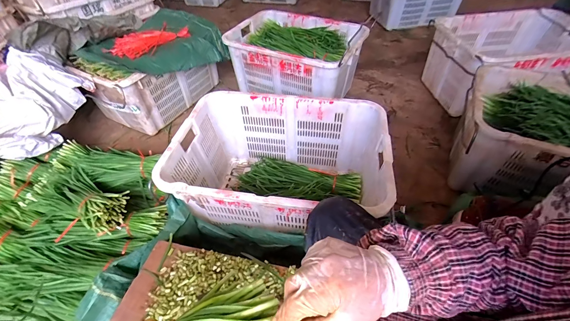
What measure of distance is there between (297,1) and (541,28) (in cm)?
184.5

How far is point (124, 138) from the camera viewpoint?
1365mm

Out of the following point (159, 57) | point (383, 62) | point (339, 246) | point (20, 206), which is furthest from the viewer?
point (383, 62)

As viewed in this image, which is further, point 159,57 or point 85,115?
point 85,115

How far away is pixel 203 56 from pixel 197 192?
90.4 cm

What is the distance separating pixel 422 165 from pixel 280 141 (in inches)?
25.68

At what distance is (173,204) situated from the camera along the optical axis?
31.55 inches

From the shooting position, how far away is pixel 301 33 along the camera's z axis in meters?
1.37

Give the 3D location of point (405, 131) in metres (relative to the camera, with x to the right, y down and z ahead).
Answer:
(0.609, -0.148, 1.314)

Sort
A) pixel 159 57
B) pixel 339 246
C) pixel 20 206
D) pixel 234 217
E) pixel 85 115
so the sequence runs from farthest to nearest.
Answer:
1. pixel 85 115
2. pixel 159 57
3. pixel 20 206
4. pixel 234 217
5. pixel 339 246

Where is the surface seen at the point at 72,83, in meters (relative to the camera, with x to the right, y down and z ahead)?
(-0.874, -0.315, 1.066)

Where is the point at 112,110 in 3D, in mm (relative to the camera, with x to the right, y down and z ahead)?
(-865, -250, 1299)

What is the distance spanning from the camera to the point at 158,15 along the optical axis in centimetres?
143.6

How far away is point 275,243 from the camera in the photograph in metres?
0.75

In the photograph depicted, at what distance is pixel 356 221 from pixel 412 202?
0.62 meters

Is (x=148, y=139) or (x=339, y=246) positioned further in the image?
(x=148, y=139)

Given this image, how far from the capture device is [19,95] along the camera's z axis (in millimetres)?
1092

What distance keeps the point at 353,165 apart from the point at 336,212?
62.1 cm

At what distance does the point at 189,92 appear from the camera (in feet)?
4.67

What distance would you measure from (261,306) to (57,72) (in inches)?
51.30

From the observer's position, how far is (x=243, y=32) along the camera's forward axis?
6.383ft

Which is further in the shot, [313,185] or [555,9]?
[555,9]

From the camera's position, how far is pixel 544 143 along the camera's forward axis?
0.77 meters
